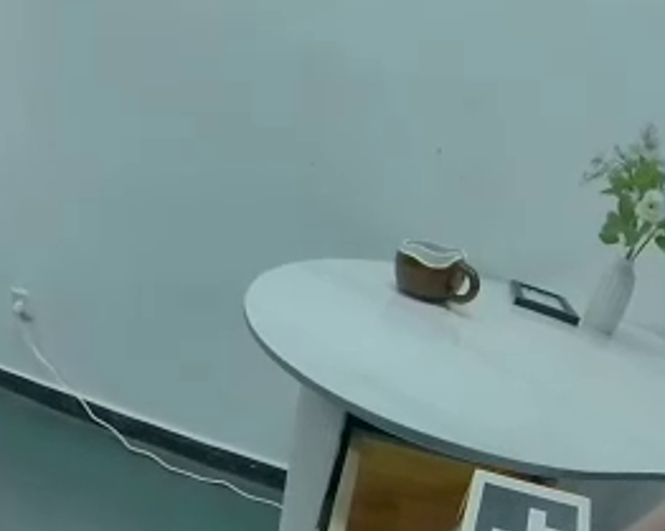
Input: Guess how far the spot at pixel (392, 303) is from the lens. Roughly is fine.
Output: 49 centimeters
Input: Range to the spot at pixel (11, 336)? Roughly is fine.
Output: 117 centimeters
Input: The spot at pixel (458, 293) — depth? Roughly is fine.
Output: 51 centimeters
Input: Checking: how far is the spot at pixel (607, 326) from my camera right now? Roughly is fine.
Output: 58 centimeters
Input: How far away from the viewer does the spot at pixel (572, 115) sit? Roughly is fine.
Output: 70 centimeters
